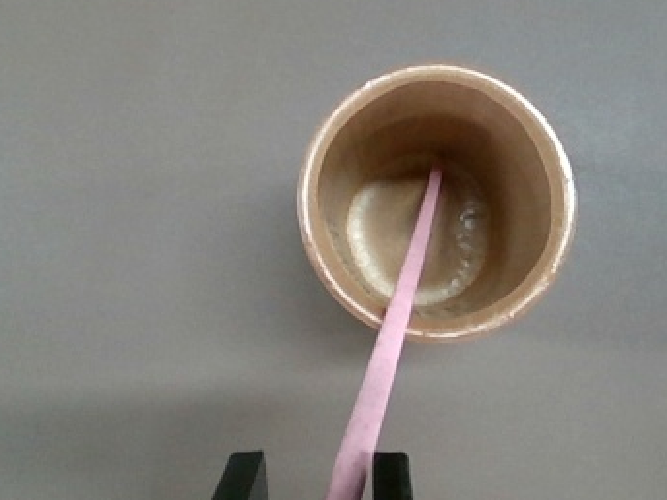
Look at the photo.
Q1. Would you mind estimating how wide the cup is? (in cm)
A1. around 7.5 cm

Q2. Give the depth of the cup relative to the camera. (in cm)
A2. around 26.3 cm

